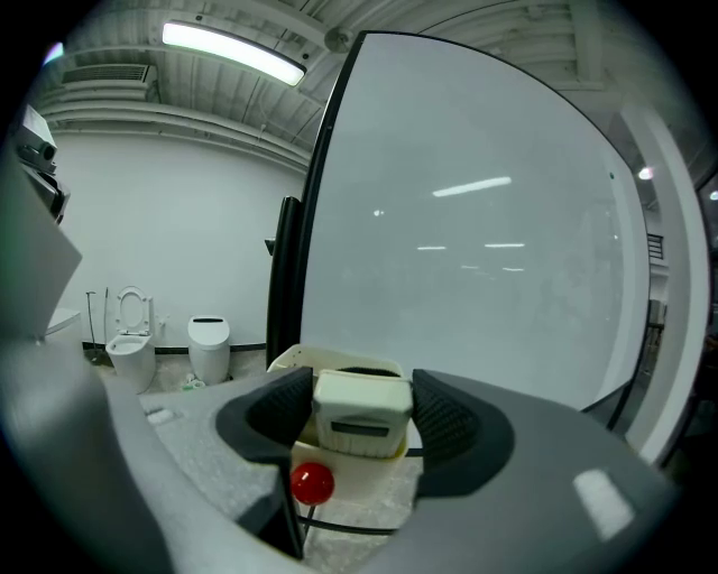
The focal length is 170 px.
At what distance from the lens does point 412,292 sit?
0.557 ft

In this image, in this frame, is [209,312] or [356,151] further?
[209,312]

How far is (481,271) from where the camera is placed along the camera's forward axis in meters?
0.16

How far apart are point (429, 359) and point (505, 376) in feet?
0.38

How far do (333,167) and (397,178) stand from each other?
75 millimetres

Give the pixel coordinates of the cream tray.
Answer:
(295, 357)

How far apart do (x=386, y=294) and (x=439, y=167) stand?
16.1 cm

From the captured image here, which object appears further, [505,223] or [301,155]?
[301,155]

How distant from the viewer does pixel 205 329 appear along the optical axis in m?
1.21

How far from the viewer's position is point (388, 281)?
17.1 centimetres

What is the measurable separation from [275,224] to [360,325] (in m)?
2.35

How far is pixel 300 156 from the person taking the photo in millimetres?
1771

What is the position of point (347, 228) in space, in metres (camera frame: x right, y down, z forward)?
(-0.015, -0.061, 0.173)

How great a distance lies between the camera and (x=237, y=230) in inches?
67.79

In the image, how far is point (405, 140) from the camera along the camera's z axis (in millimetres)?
166

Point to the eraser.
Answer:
(362, 413)

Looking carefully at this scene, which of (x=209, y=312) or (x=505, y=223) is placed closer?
(x=505, y=223)

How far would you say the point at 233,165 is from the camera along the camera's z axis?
1.54 meters

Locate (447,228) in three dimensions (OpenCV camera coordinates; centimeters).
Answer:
(9.2, -6.2, 16.6)

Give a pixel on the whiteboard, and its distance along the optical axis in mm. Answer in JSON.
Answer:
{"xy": [472, 223], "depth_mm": 163}
